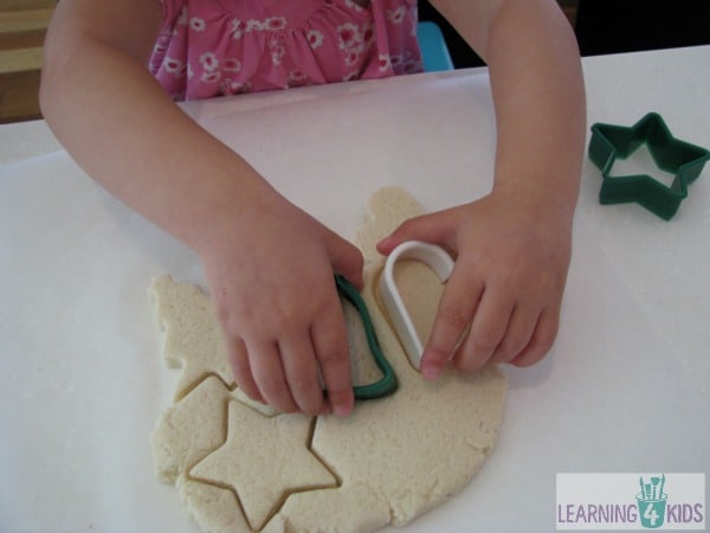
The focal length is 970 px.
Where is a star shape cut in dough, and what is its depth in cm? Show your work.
Location: (264, 462)
Edges: (192, 468), (322, 462)
Size in the image = √((322 − 192)² + (468 − 462)²) = 130 px
Physical size ≈ 6.3 cm
Distance = focal length × physical size ÷ size in the image = 970 × 6.3 ÷ 130 = 47.0 cm
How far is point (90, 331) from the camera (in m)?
0.527
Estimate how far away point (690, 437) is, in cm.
49.1
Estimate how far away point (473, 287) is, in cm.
48.3
